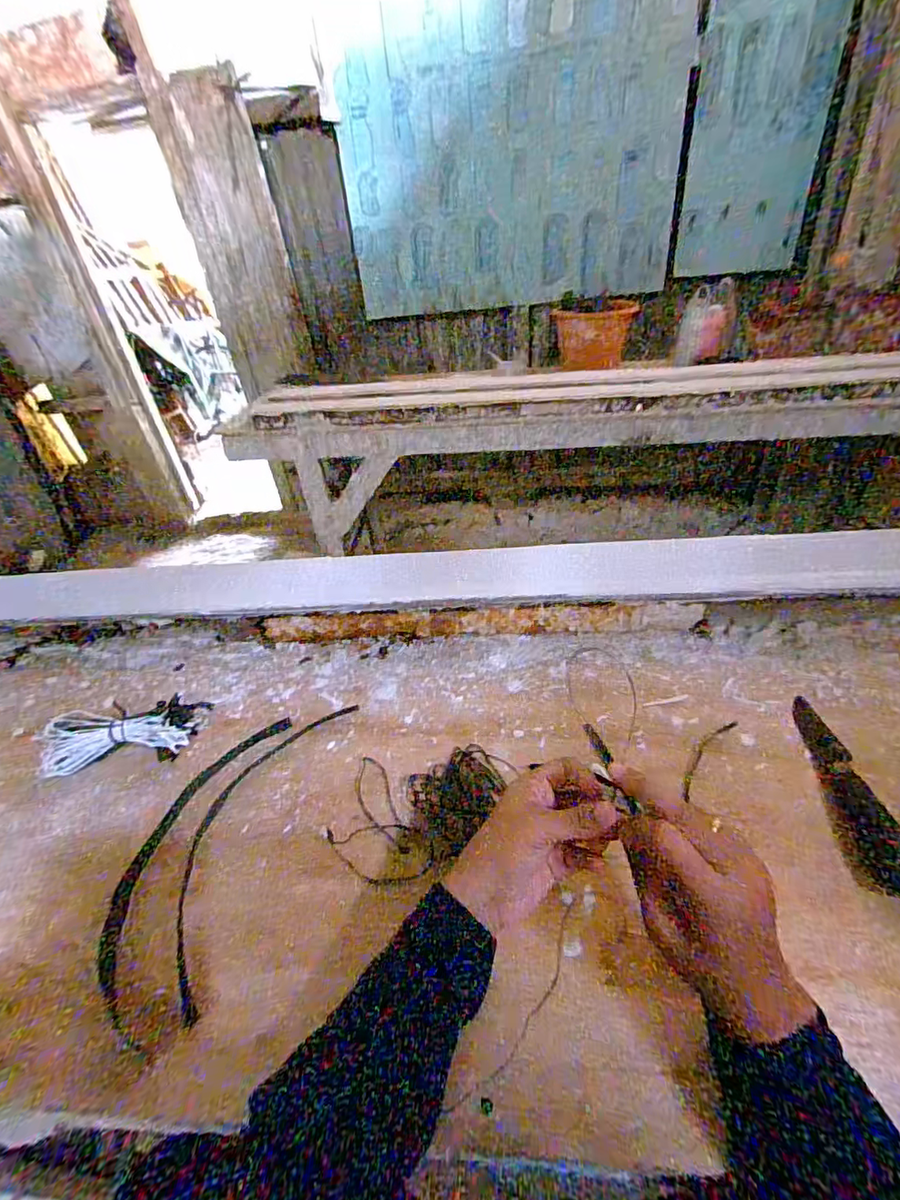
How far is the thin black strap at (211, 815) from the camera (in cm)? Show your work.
Edge pixels: (354, 704), (186, 1027)
Real size ≈ 33.9 cm
Size in the image = √((354 - 186)² + (1027 - 704)²) = 364 px
Focal length ≈ 500 px
Distance from the camera = focal length × real size / size in the image = 500 × 33.9 / 364 = 46.6 cm
